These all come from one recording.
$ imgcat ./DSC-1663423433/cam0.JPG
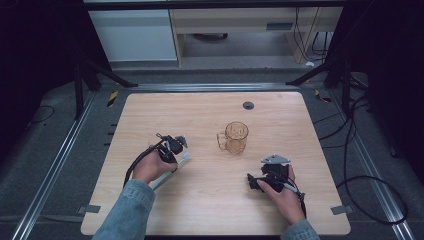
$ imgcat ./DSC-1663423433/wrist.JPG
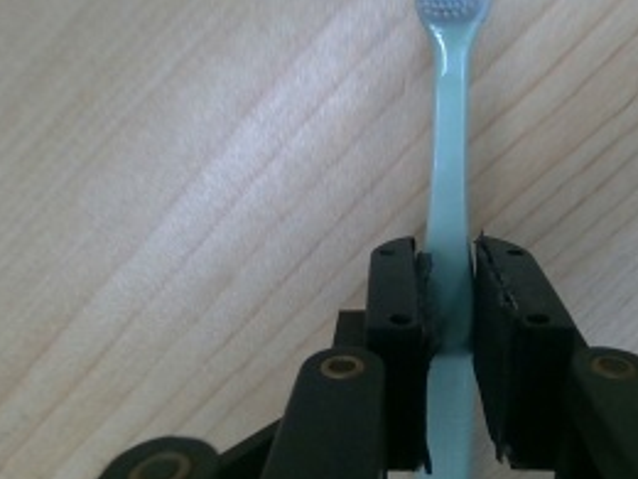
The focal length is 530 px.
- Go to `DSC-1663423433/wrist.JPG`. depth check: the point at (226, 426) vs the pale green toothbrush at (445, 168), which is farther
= point at (226, 426)
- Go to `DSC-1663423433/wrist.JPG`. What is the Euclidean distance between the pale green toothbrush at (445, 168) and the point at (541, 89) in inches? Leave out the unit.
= 1.0
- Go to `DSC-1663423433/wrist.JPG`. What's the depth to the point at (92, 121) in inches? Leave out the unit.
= 5.1
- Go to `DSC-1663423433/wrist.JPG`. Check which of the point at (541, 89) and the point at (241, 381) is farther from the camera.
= point at (241, 381)
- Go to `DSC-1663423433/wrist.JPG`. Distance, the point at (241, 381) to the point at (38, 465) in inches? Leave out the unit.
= 2.4
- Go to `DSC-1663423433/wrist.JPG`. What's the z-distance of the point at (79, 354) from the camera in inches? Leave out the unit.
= 5.6
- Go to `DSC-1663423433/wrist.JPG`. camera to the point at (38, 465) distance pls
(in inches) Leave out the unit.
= 5.9
